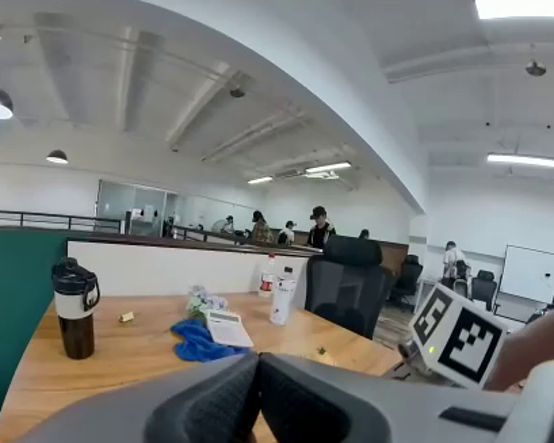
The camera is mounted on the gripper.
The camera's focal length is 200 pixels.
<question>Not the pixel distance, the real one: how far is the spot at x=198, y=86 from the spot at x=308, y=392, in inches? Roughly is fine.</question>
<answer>about 159 in</answer>
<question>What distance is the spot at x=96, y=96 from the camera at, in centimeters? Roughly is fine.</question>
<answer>about 284 cm</answer>
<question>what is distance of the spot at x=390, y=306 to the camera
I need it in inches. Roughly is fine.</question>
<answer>about 149 in</answer>
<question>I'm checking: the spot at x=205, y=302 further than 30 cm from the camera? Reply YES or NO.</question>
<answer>YES</answer>
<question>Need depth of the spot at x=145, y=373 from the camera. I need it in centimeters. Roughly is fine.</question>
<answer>about 29 cm</answer>
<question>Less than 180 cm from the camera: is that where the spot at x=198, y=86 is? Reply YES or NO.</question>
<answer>NO</answer>
